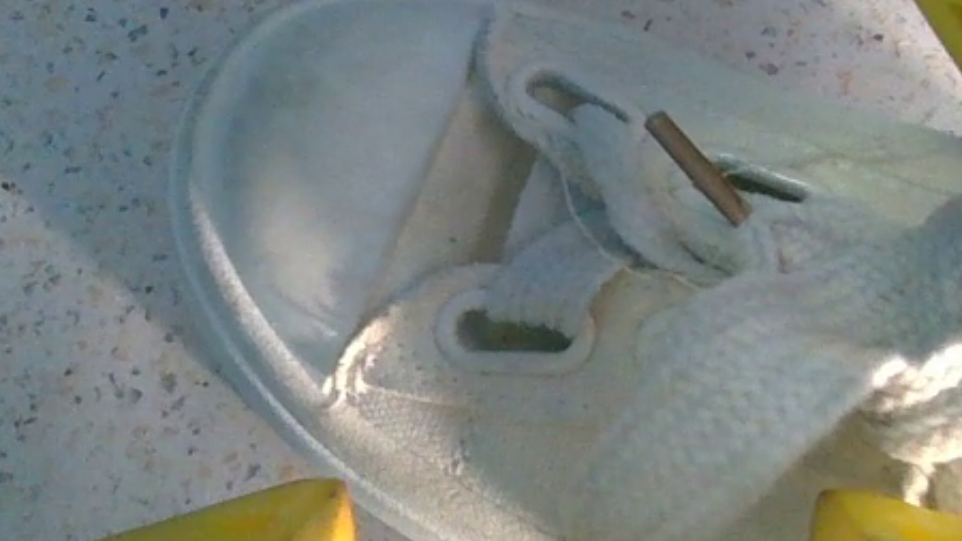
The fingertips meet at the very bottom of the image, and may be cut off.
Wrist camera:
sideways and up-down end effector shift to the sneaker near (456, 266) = left 1.9 centimetres, up 1.0 centimetres
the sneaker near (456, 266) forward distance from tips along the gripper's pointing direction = 4.3 centimetres
